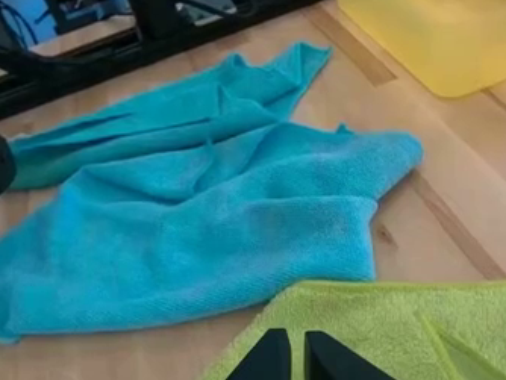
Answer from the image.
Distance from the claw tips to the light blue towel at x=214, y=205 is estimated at 10.0 inches.
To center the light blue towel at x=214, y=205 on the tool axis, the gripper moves 1.7 inches left and 1.1 inches down.
